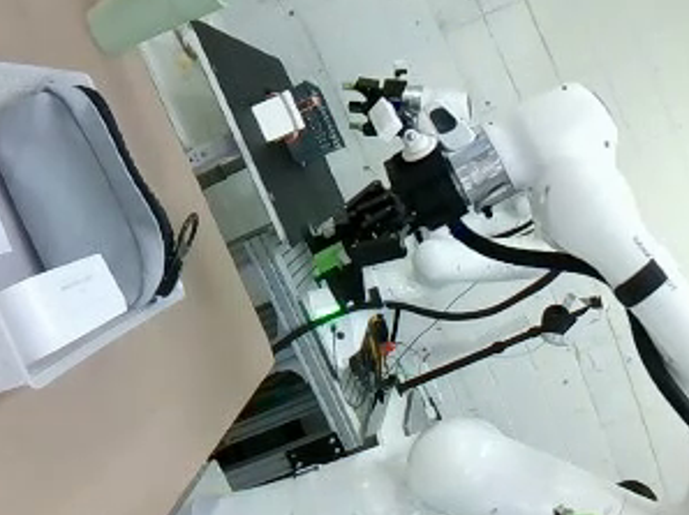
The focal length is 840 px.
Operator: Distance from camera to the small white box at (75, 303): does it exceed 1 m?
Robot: nope
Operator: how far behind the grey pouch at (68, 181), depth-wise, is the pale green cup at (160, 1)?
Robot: Depth difference is 0.34 m.
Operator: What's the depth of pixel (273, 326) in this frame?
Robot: The depth is 2.26 m.
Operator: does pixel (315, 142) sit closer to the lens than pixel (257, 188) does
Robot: nope
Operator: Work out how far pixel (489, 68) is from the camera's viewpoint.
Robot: That's 3.36 m.
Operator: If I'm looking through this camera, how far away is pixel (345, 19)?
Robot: Roughly 3.40 m.
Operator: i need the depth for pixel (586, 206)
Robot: That's 0.80 m.
